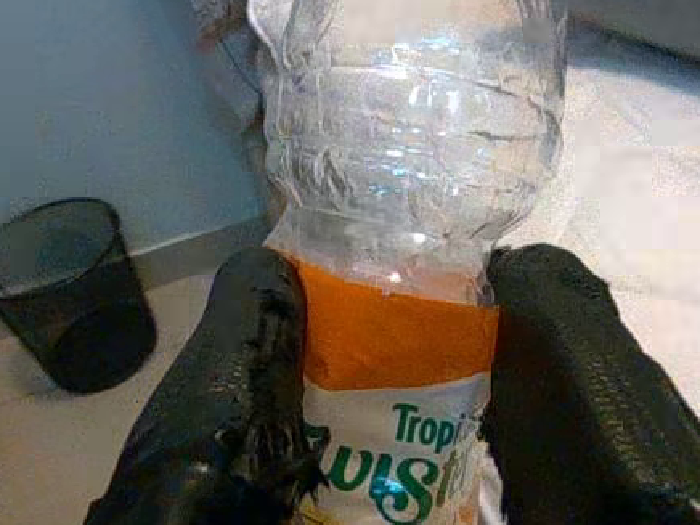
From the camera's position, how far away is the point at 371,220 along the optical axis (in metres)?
0.09

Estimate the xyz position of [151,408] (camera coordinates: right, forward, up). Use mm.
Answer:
(-20, 67, -15)

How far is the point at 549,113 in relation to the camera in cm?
9.4

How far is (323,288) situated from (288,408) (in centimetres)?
1.7

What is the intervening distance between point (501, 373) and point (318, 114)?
4.3cm

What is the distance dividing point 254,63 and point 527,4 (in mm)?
816

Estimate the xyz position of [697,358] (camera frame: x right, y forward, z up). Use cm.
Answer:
(14.4, 27.2, -4.0)

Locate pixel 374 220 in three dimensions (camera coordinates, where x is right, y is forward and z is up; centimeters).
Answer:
(0.3, 8.7, 0.6)

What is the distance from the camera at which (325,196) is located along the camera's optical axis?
8.9 cm

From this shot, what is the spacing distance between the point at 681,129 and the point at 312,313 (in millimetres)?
363

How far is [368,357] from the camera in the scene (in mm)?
85

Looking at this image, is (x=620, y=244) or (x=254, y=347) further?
(x=620, y=244)

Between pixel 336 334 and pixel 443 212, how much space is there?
0.02 meters

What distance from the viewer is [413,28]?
0.283 feet

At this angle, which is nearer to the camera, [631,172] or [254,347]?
[254,347]

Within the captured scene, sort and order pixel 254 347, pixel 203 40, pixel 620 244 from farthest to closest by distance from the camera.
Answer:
pixel 203 40, pixel 620 244, pixel 254 347

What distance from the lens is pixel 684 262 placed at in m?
0.31

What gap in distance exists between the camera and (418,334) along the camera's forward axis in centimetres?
8.4

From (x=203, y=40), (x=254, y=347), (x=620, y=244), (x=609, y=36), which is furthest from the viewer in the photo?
(x=203, y=40)

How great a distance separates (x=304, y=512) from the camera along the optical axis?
0.302ft

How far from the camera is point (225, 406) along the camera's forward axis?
0.07m

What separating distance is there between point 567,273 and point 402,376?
0.085 ft

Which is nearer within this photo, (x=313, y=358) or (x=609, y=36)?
(x=313, y=358)
